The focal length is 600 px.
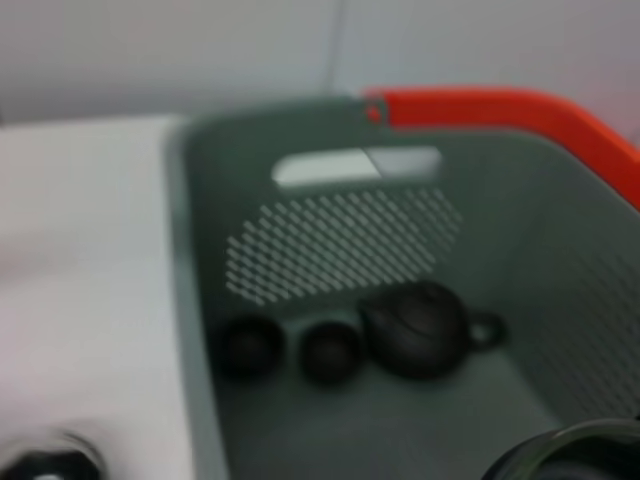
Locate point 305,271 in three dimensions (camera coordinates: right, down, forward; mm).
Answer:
(-15, 20, 428)

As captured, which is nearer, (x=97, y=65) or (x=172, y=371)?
(x=172, y=371)

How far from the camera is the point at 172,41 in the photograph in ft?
2.142

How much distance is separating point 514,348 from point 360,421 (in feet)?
0.447

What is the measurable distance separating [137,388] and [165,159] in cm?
19.0

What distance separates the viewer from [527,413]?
0.426 metres

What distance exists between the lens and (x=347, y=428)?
0.398 m

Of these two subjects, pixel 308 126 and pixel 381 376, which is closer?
pixel 308 126

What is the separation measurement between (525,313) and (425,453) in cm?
12.6

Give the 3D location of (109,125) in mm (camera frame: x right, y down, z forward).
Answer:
(-224, -122, 630)

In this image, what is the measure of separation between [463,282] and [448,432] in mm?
124

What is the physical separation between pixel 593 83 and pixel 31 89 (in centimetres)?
64.5

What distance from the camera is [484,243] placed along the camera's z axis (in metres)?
0.455

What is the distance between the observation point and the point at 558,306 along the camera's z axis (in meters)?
0.408

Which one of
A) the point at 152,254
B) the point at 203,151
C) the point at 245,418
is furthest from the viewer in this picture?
the point at 152,254

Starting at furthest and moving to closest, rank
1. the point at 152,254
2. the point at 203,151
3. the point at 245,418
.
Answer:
the point at 152,254
the point at 245,418
the point at 203,151

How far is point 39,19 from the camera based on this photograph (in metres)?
0.600

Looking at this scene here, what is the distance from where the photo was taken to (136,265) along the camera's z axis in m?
0.485

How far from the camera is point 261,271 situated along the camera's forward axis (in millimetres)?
412

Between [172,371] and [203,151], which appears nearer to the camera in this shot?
[203,151]

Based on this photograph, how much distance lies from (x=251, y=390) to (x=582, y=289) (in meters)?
0.224

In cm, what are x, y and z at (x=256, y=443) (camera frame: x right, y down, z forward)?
(-4.4, 12.6, 38.2)

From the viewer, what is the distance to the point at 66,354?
41.5cm
